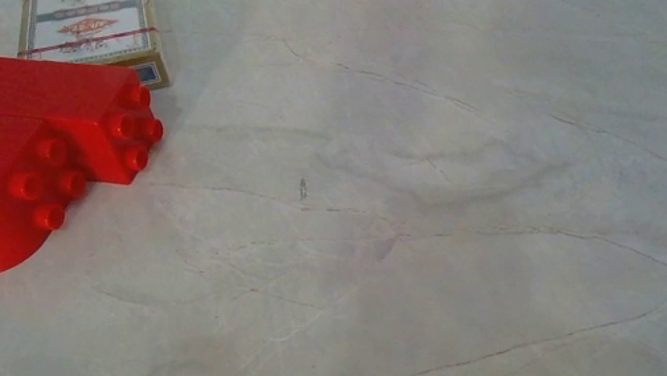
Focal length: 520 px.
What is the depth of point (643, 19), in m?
0.275
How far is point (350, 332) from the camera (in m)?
0.163
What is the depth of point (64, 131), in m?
0.180
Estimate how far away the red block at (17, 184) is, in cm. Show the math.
Physical size ~ 5.0 cm
Opposite edges: (17, 117), (17, 262)
Size in the image = 262 - 117 = 145 px
Depth = focal length * physical size / size in the image = 520 * 5.0 / 145 = 17.9 cm
